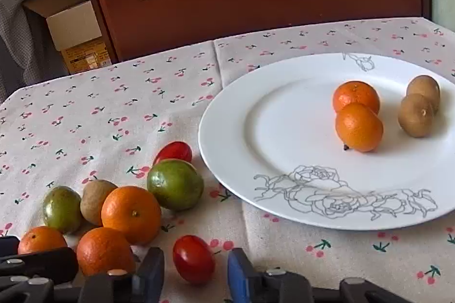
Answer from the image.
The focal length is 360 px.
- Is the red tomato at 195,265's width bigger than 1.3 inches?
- no
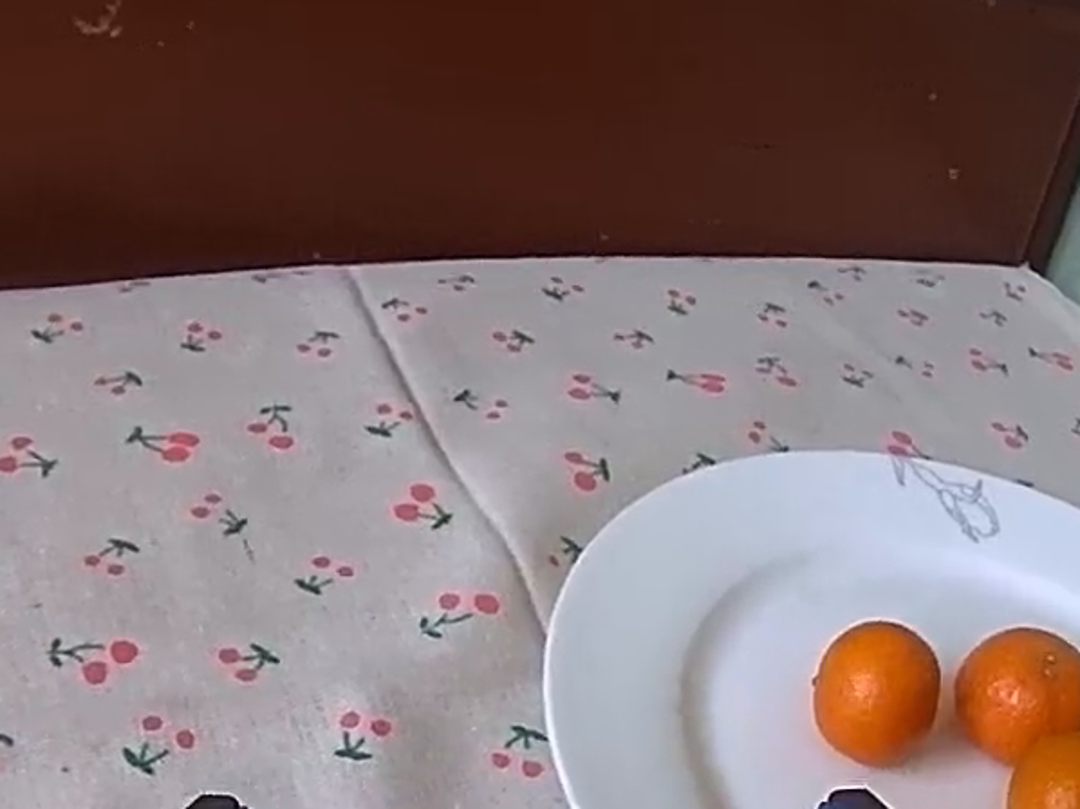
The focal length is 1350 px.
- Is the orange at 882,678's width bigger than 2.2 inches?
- no
